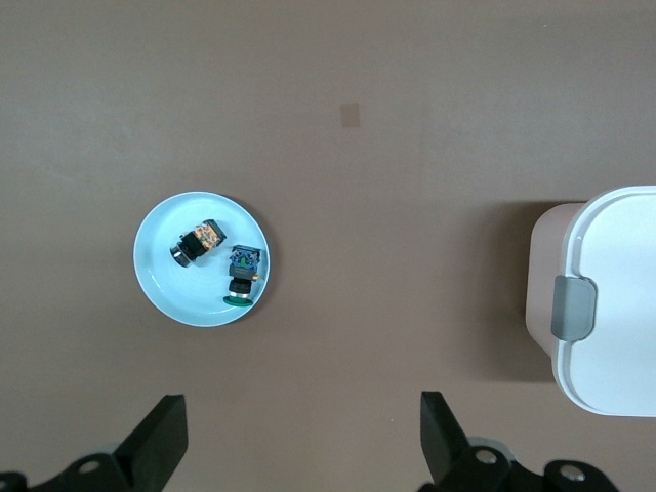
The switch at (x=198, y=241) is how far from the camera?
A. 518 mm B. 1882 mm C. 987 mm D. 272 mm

A

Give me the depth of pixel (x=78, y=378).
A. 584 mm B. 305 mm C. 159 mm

A

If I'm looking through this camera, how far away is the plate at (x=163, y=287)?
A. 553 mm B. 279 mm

A

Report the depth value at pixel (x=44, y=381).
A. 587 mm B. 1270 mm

A

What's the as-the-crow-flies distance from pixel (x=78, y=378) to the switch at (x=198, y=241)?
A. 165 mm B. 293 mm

B

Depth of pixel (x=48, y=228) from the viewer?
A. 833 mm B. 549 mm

B

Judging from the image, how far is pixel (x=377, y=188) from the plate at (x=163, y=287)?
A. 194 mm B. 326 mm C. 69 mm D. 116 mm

B

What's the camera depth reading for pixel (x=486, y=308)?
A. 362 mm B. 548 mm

B

